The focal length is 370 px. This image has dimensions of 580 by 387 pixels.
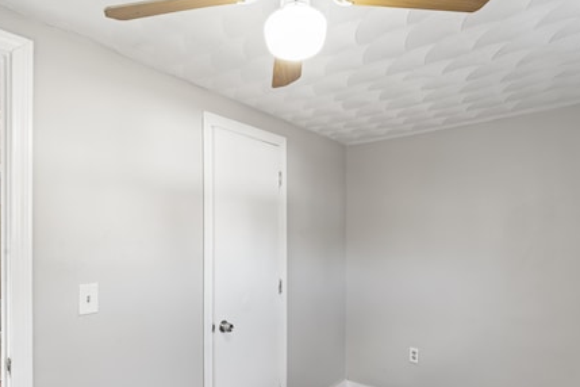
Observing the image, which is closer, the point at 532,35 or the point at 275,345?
the point at 532,35

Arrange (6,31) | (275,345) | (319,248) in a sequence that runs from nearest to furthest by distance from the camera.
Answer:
(6,31) → (275,345) → (319,248)

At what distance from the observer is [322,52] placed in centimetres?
172

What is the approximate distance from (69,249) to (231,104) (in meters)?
1.26

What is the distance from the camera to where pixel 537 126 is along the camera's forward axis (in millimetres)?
2620

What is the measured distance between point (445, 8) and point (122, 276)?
157cm

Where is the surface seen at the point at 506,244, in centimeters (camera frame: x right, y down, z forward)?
(151, 37, 269)

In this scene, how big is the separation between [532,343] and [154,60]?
2.91 meters

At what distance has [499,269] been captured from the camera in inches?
106

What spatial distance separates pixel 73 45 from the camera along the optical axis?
149cm

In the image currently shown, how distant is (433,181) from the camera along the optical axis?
118 inches

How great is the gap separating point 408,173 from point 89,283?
2.51 metres

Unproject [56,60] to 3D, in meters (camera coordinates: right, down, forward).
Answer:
(-0.94, -0.53, 1.43)

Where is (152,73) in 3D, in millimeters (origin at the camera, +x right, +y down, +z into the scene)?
(-691, -590, 1806)

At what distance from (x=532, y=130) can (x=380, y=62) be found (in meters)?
1.45

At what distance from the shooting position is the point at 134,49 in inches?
63.9

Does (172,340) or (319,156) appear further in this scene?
(319,156)

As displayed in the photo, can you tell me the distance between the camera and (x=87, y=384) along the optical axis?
4.74ft

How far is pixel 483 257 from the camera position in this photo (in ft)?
9.06

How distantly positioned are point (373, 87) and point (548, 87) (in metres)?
0.98

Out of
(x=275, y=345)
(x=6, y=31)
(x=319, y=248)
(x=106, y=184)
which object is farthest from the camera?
(x=319, y=248)

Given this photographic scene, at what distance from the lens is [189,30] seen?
1.49 meters
